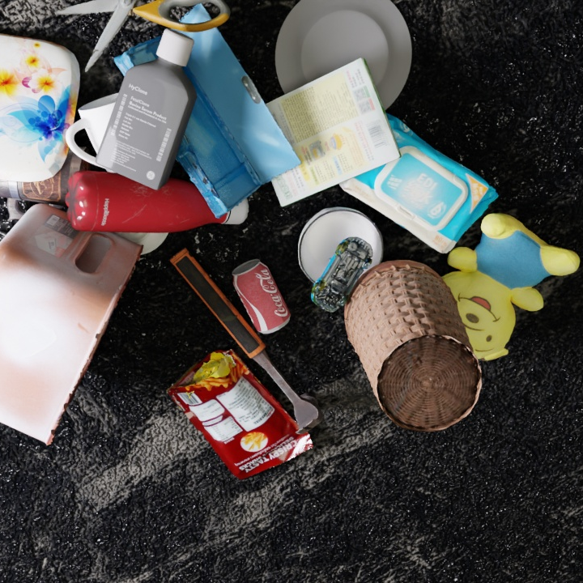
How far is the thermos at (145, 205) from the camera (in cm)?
95.1
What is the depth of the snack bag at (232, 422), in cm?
110.0
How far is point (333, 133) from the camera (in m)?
0.94
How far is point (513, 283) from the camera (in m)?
1.00
